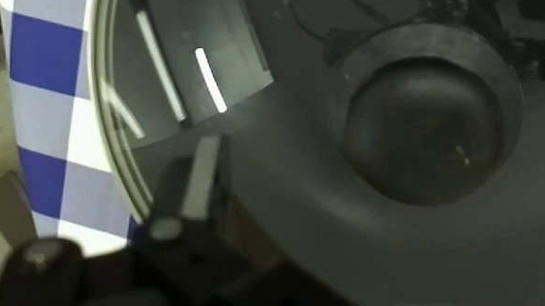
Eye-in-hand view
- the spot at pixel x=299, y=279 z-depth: 10 cm
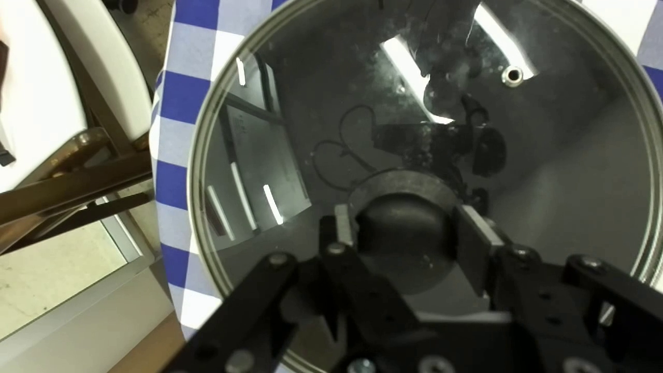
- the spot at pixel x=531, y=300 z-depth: 10 cm
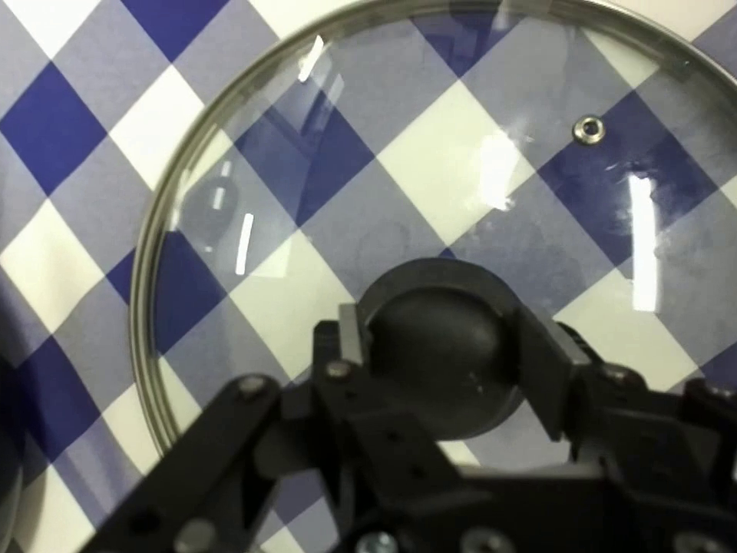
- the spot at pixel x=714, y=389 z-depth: 12 cm
